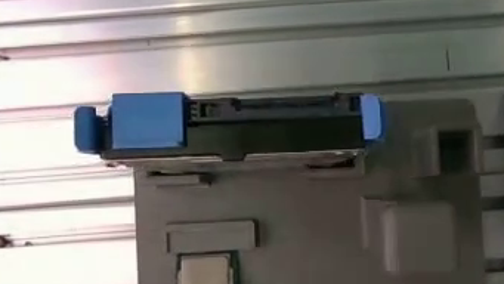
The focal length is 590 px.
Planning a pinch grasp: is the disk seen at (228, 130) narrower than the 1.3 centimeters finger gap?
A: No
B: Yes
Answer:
A
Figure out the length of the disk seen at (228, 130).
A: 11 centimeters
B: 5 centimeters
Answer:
A
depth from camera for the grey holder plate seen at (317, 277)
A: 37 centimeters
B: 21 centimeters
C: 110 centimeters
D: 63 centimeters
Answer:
A
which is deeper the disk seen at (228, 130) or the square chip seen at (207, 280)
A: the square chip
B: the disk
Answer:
A
